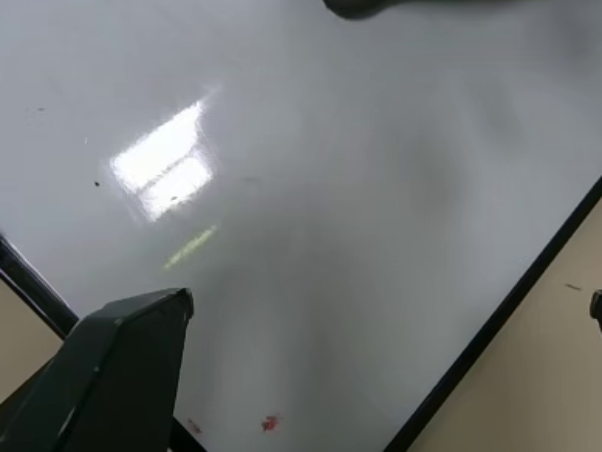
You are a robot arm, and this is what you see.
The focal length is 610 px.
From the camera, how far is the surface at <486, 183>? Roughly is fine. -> I'd say 16 cm.
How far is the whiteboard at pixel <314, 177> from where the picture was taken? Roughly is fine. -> Estimated at 15 cm.
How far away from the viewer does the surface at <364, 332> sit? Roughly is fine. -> 14 cm from the camera.
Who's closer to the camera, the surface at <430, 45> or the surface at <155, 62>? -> I'd say the surface at <155, 62>.
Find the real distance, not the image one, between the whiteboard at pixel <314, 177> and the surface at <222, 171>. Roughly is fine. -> It's about 2 cm.
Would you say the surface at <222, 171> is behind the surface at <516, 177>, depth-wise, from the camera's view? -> No
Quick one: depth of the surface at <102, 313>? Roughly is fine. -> About 8 cm.
